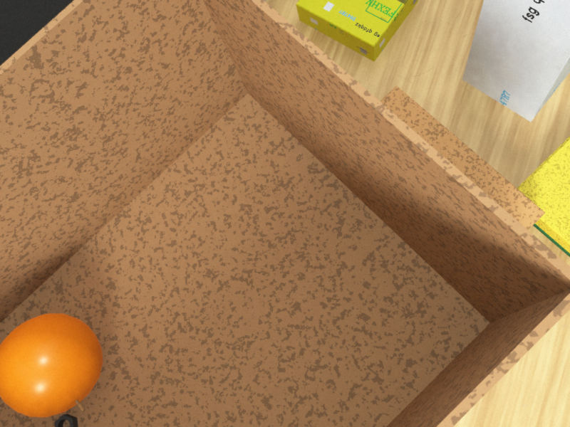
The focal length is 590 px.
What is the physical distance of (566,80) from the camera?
508 mm

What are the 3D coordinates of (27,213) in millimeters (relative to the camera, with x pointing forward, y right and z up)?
(443, -193, 0)

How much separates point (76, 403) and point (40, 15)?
127.3cm

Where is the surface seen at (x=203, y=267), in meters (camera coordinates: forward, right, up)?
(0.514, -0.071, -0.047)

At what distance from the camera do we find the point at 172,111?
1.585 ft

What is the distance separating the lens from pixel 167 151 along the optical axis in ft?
1.714

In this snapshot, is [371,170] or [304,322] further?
[304,322]

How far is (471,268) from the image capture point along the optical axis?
0.382 m

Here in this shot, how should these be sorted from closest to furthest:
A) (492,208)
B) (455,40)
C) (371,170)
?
(492,208) → (371,170) → (455,40)

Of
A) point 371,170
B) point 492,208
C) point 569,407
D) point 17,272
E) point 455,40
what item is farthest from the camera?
point 455,40

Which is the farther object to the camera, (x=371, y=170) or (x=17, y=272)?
(x=17, y=272)

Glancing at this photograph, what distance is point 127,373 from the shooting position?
50.0 centimetres

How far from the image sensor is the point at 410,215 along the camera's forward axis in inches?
15.95

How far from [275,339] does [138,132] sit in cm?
20.1

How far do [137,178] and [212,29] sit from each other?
152 mm

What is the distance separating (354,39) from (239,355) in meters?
0.292

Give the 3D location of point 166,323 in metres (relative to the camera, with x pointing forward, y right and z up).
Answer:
(0.506, -0.101, -0.094)

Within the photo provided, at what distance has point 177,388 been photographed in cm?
49.1

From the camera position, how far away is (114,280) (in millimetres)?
524

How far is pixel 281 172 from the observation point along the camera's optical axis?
0.524 metres

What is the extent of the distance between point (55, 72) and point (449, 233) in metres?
0.260

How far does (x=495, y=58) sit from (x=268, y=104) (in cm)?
18.6
